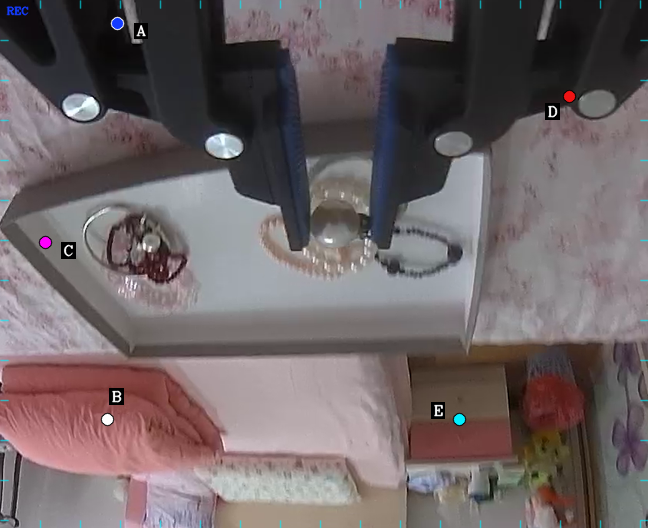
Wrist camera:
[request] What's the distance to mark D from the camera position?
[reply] approximately 6.5 centimetres
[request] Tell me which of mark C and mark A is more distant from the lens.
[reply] mark C
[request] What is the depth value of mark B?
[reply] approximately 114.4 centimetres
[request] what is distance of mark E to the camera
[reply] approximately 184.2 centimetres
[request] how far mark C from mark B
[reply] approximately 99.6 centimetres
